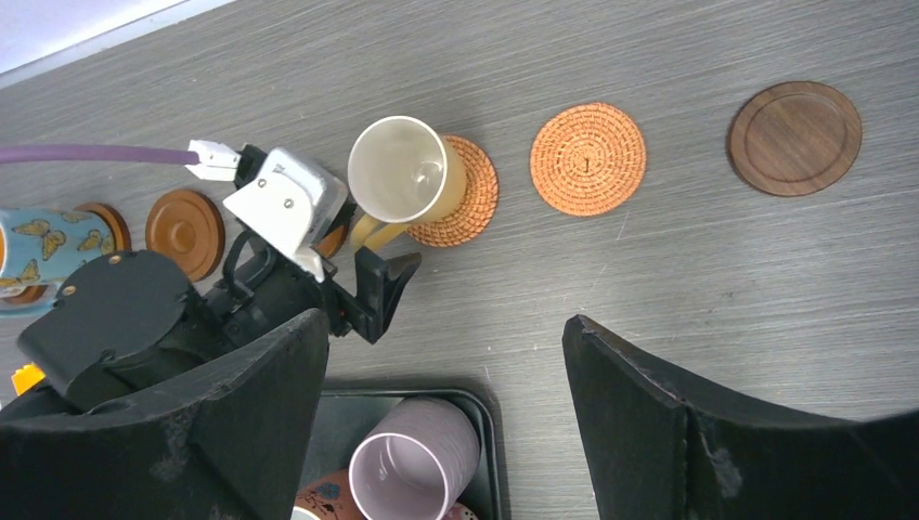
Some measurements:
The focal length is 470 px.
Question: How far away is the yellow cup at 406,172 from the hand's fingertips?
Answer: ~11.9 inches

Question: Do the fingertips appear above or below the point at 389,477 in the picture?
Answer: above

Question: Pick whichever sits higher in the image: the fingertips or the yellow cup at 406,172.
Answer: the yellow cup at 406,172

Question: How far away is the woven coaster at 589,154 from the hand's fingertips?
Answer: ~12.3 inches

